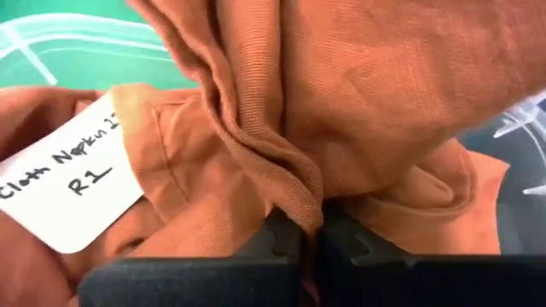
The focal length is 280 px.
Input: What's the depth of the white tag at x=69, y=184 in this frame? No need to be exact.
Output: 9 centimeters
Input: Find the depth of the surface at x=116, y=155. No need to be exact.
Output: 10 centimeters
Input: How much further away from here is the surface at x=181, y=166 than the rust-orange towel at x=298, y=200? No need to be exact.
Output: 2 centimeters
